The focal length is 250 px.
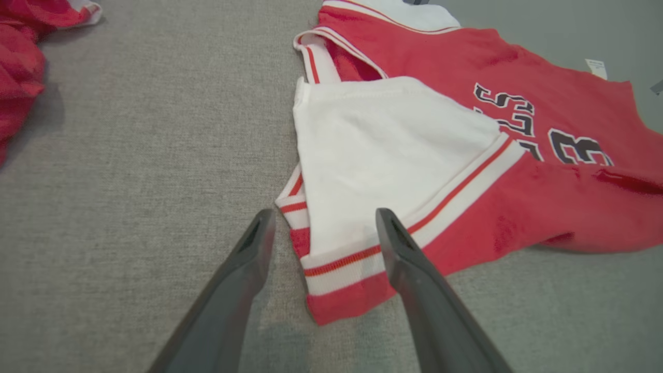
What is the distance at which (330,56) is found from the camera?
0.631 ft

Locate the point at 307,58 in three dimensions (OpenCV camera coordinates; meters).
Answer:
(-0.018, -0.104, 0.186)

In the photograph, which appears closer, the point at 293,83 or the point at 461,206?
the point at 461,206

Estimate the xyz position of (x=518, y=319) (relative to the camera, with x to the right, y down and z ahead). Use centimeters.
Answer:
(10.9, 7.0, 14.4)

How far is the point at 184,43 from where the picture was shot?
0.573 ft

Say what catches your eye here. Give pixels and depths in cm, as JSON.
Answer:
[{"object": "garment", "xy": [466, 155], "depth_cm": 15.5}]

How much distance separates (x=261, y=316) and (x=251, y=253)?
4.6cm

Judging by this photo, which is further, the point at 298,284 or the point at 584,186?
the point at 584,186

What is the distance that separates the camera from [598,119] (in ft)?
0.798

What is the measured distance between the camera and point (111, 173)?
0.123m

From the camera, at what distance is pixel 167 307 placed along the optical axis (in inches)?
4.20

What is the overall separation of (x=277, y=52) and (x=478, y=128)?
15.3cm

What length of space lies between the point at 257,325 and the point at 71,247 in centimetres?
8.9

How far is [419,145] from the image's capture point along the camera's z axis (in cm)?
15.3

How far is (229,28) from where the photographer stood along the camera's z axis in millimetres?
195

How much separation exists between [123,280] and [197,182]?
0.054m

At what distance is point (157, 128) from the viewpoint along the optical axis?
139mm

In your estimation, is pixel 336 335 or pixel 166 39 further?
pixel 166 39
